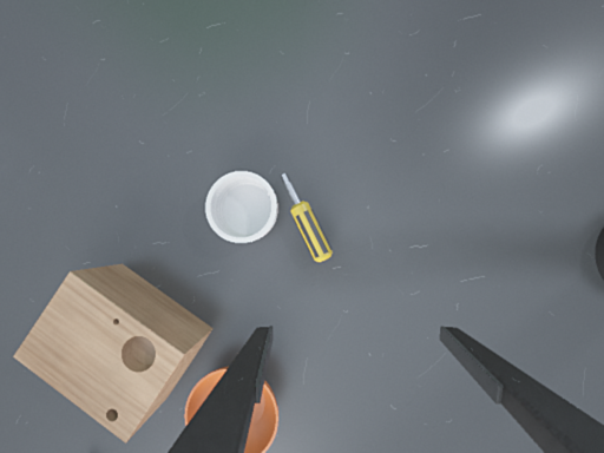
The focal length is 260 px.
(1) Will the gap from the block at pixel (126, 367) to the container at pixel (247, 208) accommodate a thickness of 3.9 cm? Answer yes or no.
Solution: yes
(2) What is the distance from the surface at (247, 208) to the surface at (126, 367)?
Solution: 16.1 cm
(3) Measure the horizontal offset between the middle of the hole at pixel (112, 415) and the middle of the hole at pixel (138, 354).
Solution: 5.1 cm
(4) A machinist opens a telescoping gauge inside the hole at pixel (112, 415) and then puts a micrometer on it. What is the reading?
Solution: 1.0 cm
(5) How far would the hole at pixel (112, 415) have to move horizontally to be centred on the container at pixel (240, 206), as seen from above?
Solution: 18.8 cm
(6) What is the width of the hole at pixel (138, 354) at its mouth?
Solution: 2.8 cm
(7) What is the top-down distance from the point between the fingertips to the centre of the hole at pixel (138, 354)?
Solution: 16.3 cm
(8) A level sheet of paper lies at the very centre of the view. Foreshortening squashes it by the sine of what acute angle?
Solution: 86°
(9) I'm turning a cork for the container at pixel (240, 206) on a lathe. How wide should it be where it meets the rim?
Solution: 5.5 cm
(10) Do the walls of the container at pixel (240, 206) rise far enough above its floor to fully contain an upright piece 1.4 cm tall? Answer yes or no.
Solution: yes
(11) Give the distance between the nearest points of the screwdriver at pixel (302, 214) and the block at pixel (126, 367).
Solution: 12.1 cm
